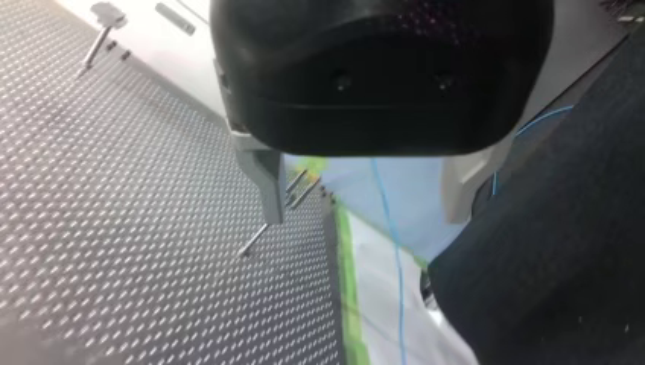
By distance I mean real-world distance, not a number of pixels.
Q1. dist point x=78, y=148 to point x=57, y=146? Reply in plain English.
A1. ~30 mm

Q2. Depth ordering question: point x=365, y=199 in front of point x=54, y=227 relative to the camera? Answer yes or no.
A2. No

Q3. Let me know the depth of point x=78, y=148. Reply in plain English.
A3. Around 613 mm.

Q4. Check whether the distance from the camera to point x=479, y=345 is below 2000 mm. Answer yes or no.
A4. Yes

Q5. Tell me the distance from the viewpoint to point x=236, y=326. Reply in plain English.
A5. I'd say 575 mm.

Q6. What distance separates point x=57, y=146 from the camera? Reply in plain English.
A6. Its depth is about 586 mm.

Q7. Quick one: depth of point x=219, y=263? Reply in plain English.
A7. 639 mm from the camera.

